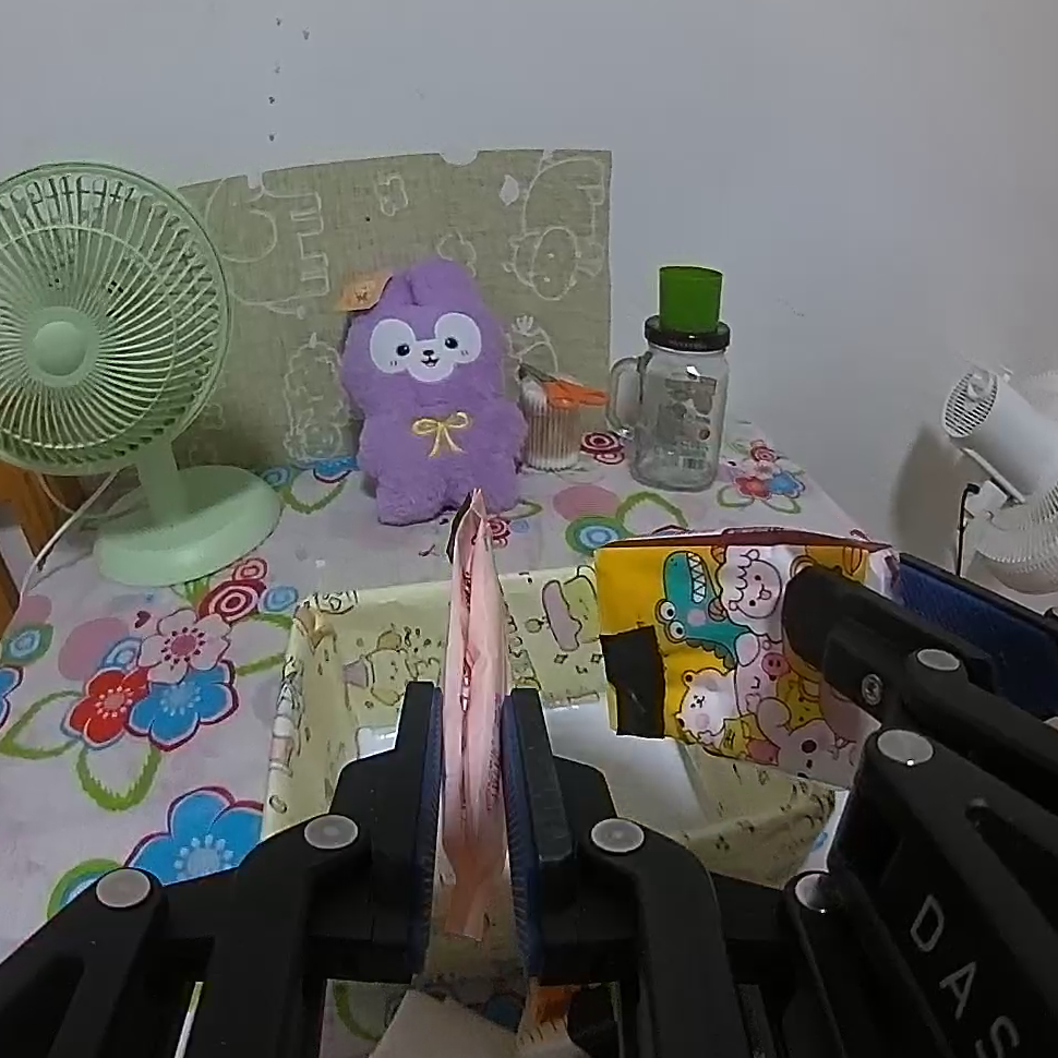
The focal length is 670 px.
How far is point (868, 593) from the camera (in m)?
0.104
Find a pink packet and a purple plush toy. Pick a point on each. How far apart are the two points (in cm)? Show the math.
Pink packet: pixel (471, 814), depth ≈ 11.9 cm
Purple plush toy: pixel (442, 434), depth ≈ 51.6 cm
Offset across the image ≈ 12.9 cm
Depth offset = 51.6 − 11.9 = 39.7 cm
Distance = √(offset across the image² + depth offset²) = √(12.9² + 39.7²) = 41.7 cm
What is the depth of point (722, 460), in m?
0.604
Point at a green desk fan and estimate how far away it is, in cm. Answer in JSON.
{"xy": [72, 316], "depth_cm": 33.4}
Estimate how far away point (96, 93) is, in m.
0.435
